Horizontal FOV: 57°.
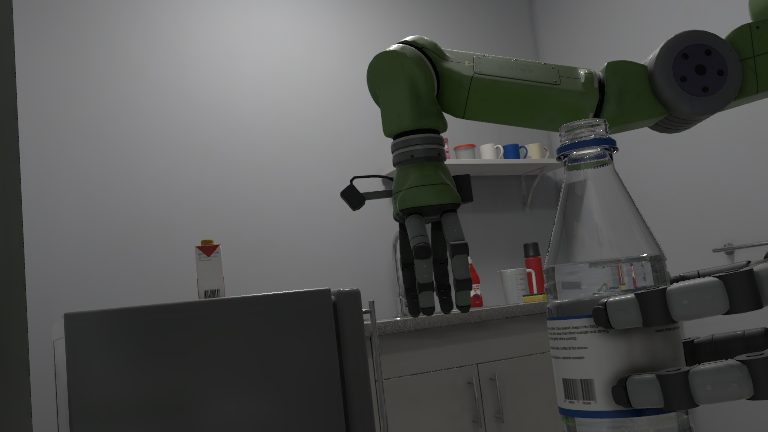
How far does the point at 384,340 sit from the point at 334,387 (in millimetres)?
1001

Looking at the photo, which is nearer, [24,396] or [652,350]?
[652,350]

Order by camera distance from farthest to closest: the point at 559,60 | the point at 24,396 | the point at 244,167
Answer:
1. the point at 559,60
2. the point at 244,167
3. the point at 24,396

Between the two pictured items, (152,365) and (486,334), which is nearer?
(152,365)

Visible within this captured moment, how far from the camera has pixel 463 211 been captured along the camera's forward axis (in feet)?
10.612

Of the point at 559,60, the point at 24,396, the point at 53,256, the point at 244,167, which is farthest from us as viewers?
the point at 559,60

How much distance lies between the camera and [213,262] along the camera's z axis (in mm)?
1476

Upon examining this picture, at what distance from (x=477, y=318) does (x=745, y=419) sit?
1146mm

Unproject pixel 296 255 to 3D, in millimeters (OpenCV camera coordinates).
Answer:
(-352, 159, 2830)

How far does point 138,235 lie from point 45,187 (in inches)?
13.83

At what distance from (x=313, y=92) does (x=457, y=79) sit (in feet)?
7.539

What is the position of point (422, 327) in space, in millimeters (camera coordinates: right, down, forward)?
(127, 369, 2326)

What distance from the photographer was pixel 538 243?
133.89 inches

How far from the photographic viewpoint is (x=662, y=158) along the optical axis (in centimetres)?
294.8

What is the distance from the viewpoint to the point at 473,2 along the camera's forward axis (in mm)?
3476

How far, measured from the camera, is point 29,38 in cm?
251.4

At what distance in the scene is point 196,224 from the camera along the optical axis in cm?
267.0

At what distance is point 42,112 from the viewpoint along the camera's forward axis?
249.1 cm

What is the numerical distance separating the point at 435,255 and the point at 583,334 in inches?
18.36

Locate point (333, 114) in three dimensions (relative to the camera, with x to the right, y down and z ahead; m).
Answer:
(-0.217, -0.436, 3.016)

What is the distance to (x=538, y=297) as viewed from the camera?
272.0 cm

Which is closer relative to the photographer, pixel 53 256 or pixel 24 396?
pixel 24 396

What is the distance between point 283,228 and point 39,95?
1.004 meters
